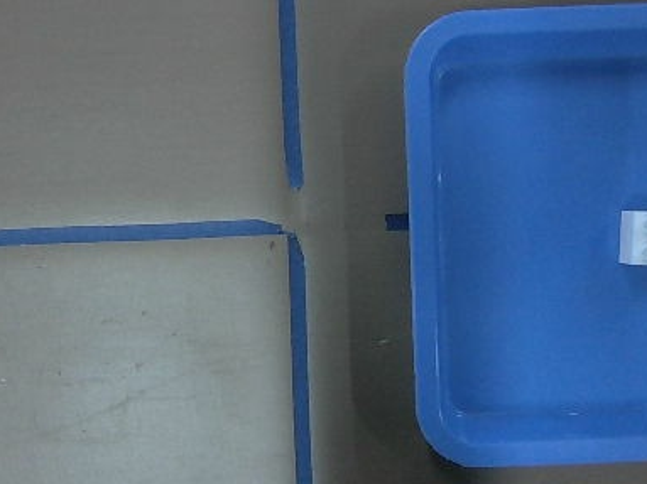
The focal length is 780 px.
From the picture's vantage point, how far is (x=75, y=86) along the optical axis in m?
0.479

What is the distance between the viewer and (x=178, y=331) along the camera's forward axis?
0.487m

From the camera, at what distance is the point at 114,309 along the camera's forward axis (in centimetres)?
48.5

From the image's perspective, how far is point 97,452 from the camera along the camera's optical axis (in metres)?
0.489

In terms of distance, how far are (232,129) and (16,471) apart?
25.5cm

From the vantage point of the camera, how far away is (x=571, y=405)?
496mm

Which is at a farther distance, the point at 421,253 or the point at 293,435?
the point at 293,435

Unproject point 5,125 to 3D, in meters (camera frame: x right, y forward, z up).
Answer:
(-0.196, 0.478, 0.072)

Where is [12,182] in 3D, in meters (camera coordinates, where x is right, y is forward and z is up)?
(-0.193, 0.480, 0.037)

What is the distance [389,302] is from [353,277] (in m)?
0.027

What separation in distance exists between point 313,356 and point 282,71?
0.178 meters

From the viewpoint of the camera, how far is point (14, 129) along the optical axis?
47.9cm

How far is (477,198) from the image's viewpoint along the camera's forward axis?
48.7cm

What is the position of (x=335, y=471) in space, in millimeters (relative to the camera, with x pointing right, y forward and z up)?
(7, 494, -145)

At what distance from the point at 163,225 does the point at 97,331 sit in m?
0.079

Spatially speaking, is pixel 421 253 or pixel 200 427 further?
pixel 200 427

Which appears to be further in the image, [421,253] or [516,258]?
[516,258]

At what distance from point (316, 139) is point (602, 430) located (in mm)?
247

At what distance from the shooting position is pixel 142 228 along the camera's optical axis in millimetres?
483

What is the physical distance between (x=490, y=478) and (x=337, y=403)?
0.353 ft

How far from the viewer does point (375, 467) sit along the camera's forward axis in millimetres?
494
